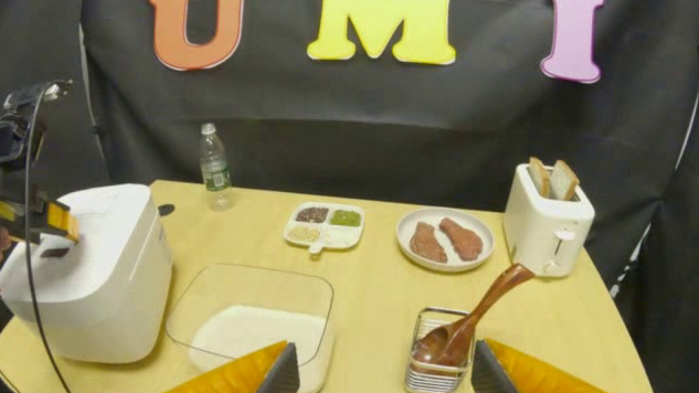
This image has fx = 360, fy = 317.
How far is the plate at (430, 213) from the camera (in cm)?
75.3
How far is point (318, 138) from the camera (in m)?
0.900
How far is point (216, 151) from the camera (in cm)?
72.2
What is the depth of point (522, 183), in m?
0.664
